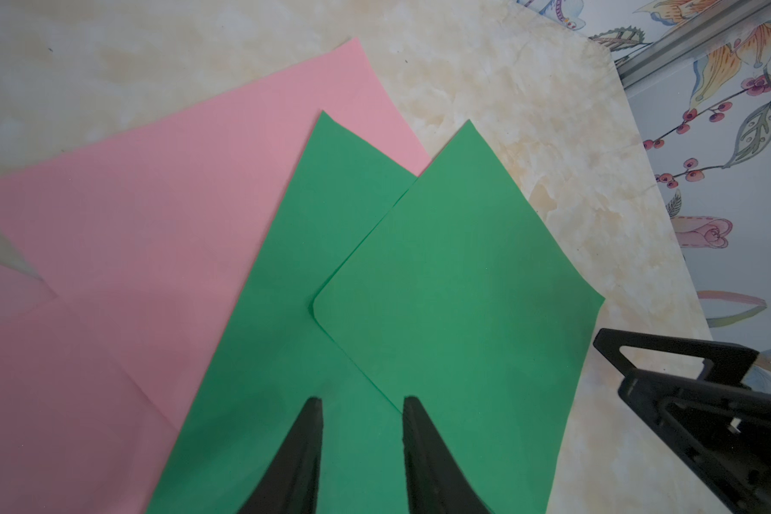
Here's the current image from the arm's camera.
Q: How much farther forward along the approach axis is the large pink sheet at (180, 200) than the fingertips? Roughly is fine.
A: Something like 6 cm.
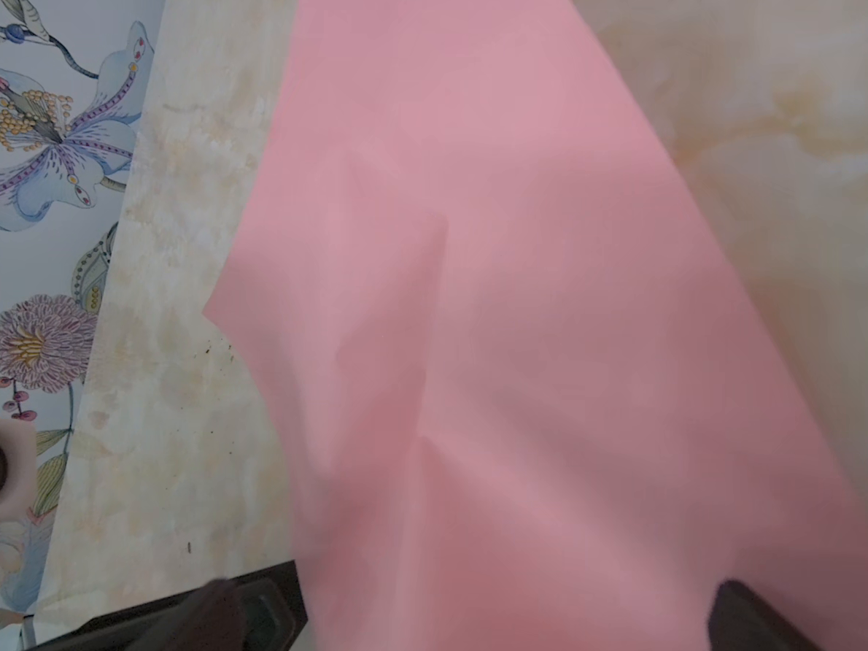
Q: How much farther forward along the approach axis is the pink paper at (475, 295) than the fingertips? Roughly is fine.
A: Something like 6 cm.
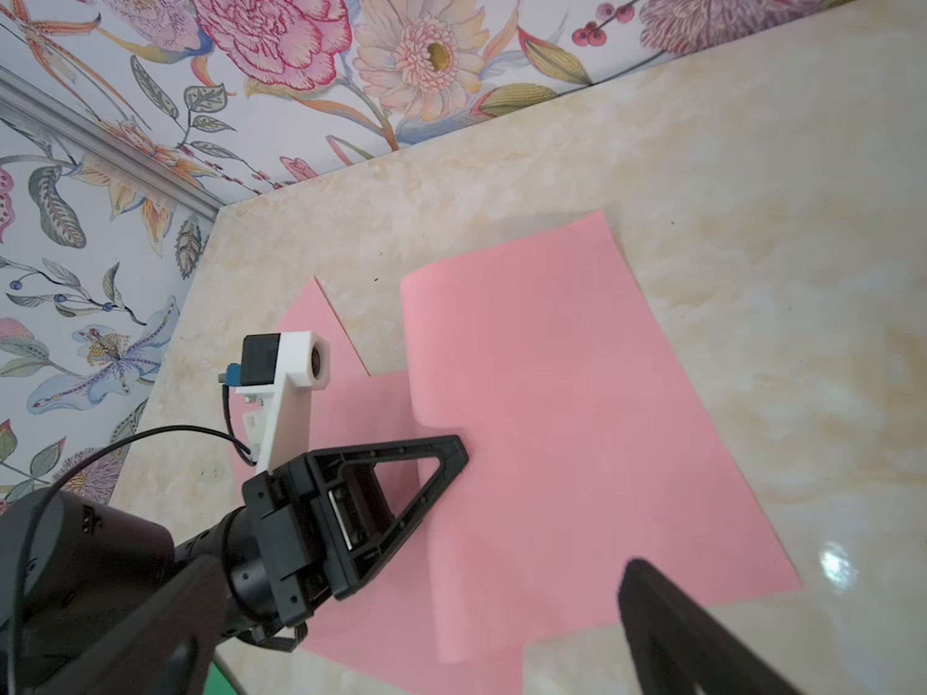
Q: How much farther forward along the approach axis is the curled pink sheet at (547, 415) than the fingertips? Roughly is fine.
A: Something like 13 cm.
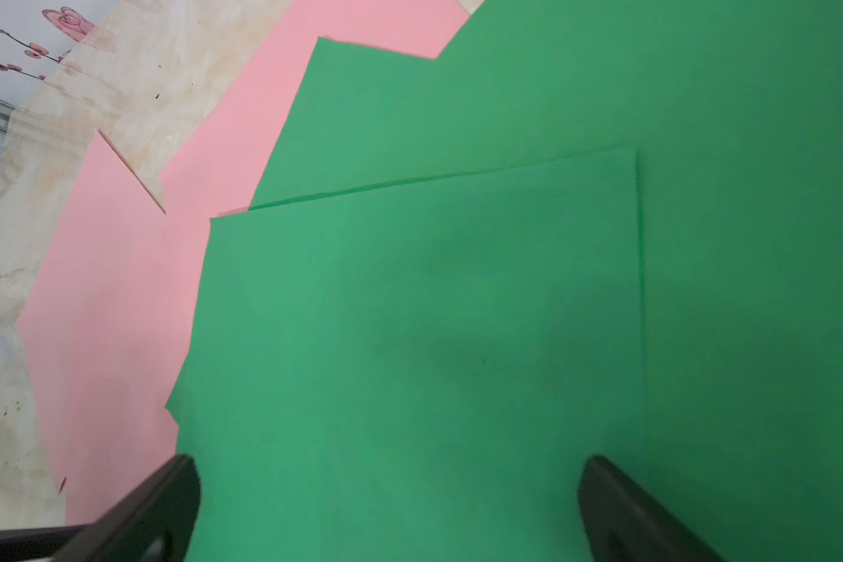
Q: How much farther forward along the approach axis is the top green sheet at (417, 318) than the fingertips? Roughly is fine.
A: Something like 5 cm.
